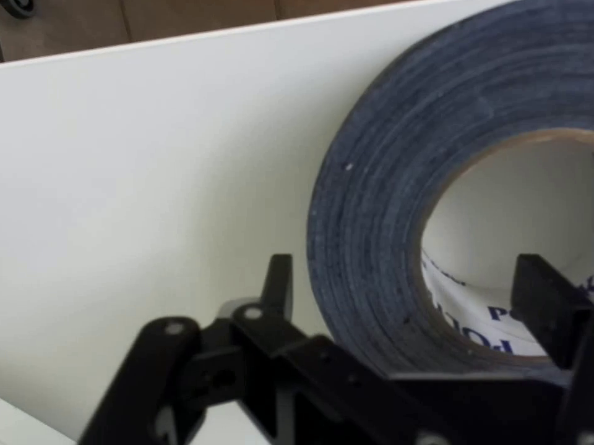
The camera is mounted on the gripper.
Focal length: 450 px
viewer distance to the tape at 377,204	0.153 m
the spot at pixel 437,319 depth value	0.161 m
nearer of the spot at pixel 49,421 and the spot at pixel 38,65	The spot at pixel 38,65
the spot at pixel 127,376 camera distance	0.095 m
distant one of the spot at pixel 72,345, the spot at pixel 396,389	The spot at pixel 72,345
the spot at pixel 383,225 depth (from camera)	0.154 m
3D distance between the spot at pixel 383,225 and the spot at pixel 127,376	0.093 m
